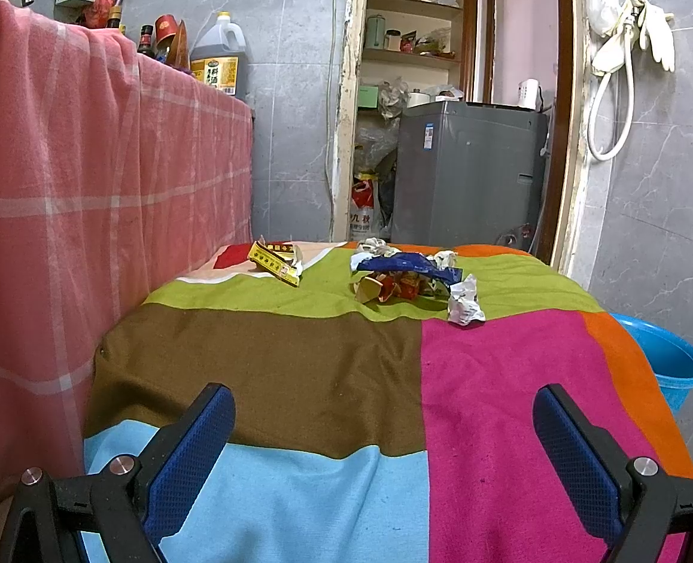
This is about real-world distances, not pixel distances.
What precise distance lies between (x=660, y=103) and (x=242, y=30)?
1134mm

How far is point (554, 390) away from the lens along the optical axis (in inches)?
3.78

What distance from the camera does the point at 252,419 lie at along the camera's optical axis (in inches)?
8.01

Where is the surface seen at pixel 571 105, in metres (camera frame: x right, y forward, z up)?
(0.691, 0.892, 0.560)

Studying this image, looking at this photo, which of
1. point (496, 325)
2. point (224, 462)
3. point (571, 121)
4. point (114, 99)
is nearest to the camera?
point (224, 462)

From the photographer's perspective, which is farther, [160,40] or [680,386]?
[160,40]

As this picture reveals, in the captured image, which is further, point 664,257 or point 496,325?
point 664,257

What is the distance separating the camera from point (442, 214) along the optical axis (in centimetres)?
132.9

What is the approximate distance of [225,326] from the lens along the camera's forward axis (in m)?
0.284

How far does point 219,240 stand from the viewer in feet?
1.886

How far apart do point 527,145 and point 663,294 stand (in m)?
0.808

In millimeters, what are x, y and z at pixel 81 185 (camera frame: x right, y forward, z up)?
(-183, 196, 65)

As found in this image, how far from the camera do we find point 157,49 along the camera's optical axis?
2.238 feet

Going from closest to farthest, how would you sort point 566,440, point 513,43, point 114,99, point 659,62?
point 566,440 → point 114,99 → point 659,62 → point 513,43

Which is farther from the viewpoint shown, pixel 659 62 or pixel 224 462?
pixel 659 62

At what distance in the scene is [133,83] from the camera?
0.225 meters

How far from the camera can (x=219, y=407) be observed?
0.102 meters

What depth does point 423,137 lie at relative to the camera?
4.445ft

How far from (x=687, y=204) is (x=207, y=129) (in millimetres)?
1062

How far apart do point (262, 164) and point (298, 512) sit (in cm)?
83.7

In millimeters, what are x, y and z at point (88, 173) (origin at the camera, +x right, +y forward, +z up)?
(-183, 203, 75)

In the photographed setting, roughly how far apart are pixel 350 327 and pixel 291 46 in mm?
781

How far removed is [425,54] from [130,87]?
2157 millimetres
